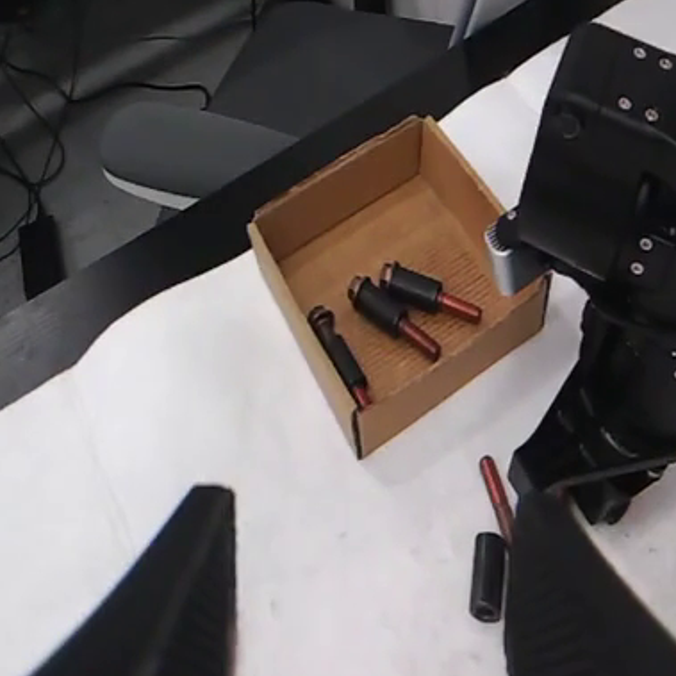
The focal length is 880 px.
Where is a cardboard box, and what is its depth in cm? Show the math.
Position in the image: (402, 198)
Endpoints: (299, 341), (501, 211)
Span in the image = √((501 − 299)² + (341 − 211)²) = 240 px
Physical span ≈ 15.1 cm
Depth = focal length × physical span ÷ span in the image = 880 × 15.1 ÷ 240 = 55.4 cm
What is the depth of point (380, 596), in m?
0.446
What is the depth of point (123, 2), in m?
1.963
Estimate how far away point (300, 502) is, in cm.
48.4
